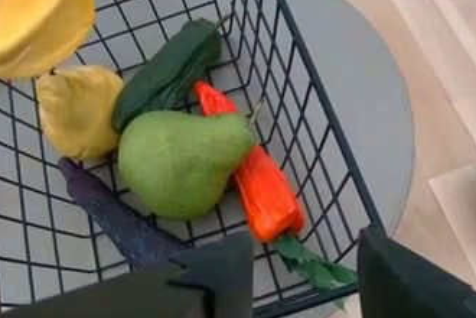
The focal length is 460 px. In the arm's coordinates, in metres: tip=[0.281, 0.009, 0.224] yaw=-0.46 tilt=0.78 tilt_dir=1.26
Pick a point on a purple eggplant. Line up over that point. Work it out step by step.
Purple eggplant: pixel (119, 217)
Where the gripper would land: (308, 308)
Offset right in the image ≈ -0.136 m
Offset up in the image ≈ 0.077 m
Image right, in the arm's axes = (cos(yaw), sin(yaw)) = (cos(-0.46), sin(-0.46)) = (0.896, -0.444)
Image up, in the arm's axes = (-sin(yaw), cos(yaw)) = (0.444, 0.896)
Move = offset right · image right + offset up · image up = -0.136 · (0.896, -0.444) + 0.077 · (0.444, 0.896) = (-0.088, 0.129) m
New position = tip + move = (0.281, 0.009) + (-0.088, 0.129) = (0.193, 0.138) m
Distance to move = √((-0.088)² + 0.129²) = 0.156 m
Lined up already (within 0.02 m)? 0.156 ≥ 0.02, so no
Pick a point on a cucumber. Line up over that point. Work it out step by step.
Cucumber: pixel (166, 71)
Where the gripper would land: (308, 308)
Offset right in the image ≈ -0.103 m
Offset up in the image ≈ 0.189 m
Image right, in the arm's axes = (cos(yaw), sin(yaw)) = (cos(-0.46), sin(-0.46)) = (0.896, -0.444)
Image up, in the arm's axes = (-sin(yaw), cos(yaw)) = (0.444, 0.896)
Move = offset right · image right + offset up · image up = -0.103 · (0.896, -0.444) + 0.189 · (0.444, 0.896) = (-0.008, 0.215) m
New position = tip + move = (0.281, 0.009) + (-0.008, 0.215) = (0.273, 0.224) m
Distance to move = √((-0.008)² + 0.215²) = 0.215 m
Lined up already (within 0.02 m)? 0.215 ≥ 0.02, so no
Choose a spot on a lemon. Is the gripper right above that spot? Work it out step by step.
Lemon: pixel (81, 113)
Where the gripper would land: (308, 308)
Offset right in the image ≈ -0.157 m
Offset up in the image ≈ 0.144 m
Image right, in the arm's axes = (cos(yaw), sin(yaw)) = (cos(-0.46), sin(-0.46)) = (0.896, -0.444)
Image up, in the arm's axes = (-sin(yaw), cos(yaw)) = (0.444, 0.896)
Move = offset right · image right + offset up · image up = -0.157 · (0.896, -0.444) + 0.144 · (0.444, 0.896) = (-0.077, 0.199) m
New position = tip + move = (0.281, 0.009) + (-0.077, 0.199) = (0.204, 0.208) m
Distance to move = √((-0.077)² + 0.199²) = 0.213 m
Lined up (within 0.02 m)? 0.213 ≥ 0.02, so no
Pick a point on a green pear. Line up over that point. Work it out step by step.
Green pear: pixel (181, 162)
Where the gripper would land: (308, 308)
Offset right in the image ≈ -0.078 m
Offset up in the image ≈ 0.096 m
Image right, in the arm's axes = (cos(yaw), sin(yaw)) = (cos(-0.46), sin(-0.46)) = (0.896, -0.444)
Image up, in the arm's axes = (-sin(yaw), cos(yaw)) = (0.444, 0.896)
Move = offset right · image right + offset up · image up = -0.078 · (0.896, -0.444) + 0.096 · (0.444, 0.896) = (-0.027, 0.121) m
New position = tip + move = (0.281, 0.009) + (-0.027, 0.121) = (0.254, 0.130) m
Distance to move = √((-0.027)² + 0.121²) = 0.124 m
Lined up already (within 0.02 m)? 0.124 ≥ 0.02, so no
